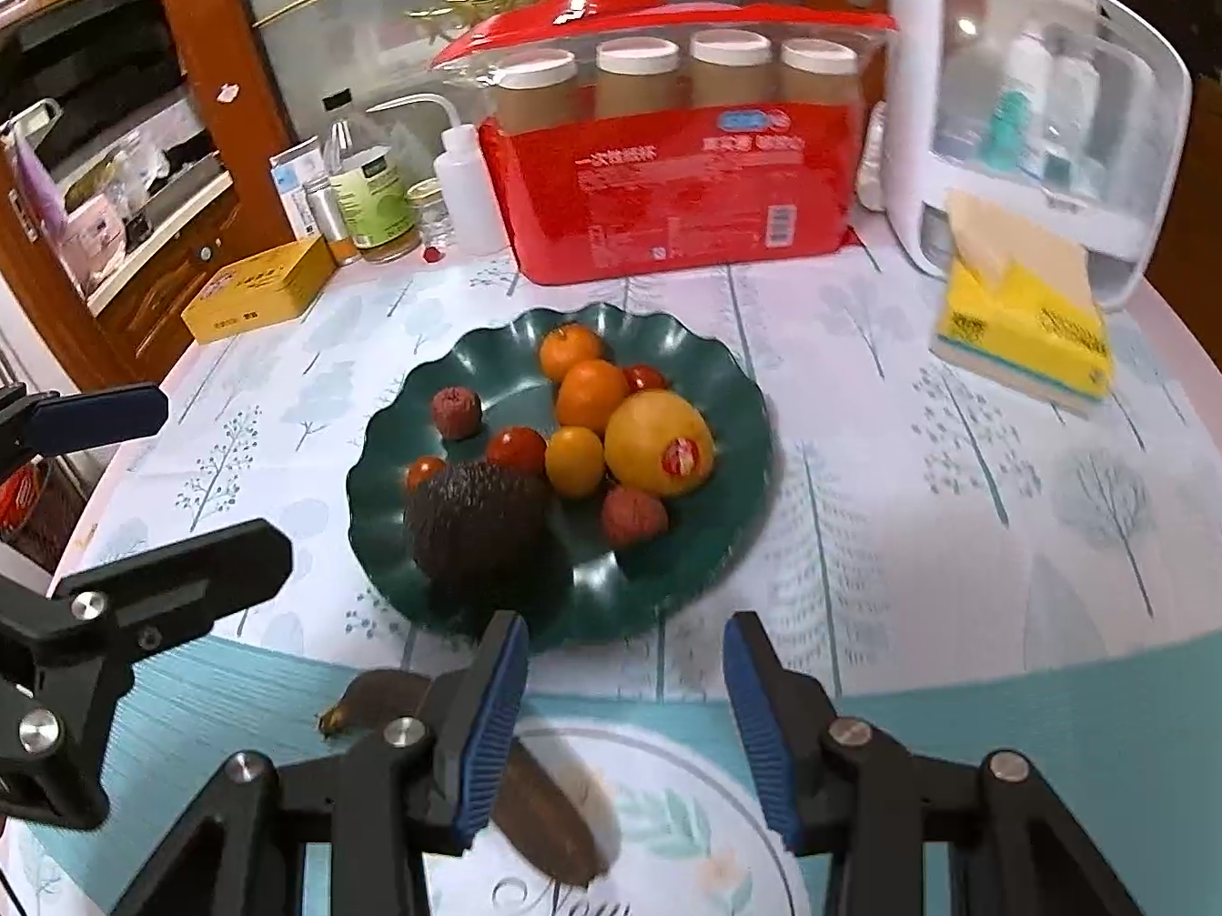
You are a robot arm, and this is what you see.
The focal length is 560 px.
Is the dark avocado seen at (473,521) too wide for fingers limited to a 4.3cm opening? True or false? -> True
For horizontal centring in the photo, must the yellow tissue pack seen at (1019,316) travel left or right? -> left
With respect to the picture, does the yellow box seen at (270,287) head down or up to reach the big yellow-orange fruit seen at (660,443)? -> down
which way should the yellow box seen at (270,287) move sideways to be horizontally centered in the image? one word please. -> right
